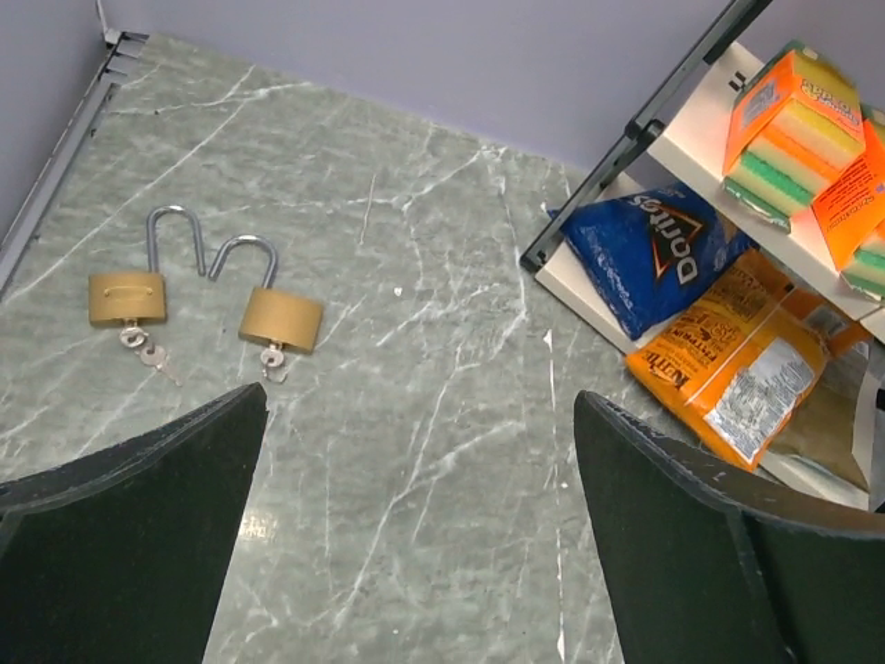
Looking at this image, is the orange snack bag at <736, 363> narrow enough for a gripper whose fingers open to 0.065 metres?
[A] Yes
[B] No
B
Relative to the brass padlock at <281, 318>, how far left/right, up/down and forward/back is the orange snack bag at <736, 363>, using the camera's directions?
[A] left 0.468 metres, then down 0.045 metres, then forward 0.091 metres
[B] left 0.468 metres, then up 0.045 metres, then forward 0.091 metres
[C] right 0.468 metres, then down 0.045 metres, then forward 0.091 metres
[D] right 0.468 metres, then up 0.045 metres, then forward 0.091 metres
C
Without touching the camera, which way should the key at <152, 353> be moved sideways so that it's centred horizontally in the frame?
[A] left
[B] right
B
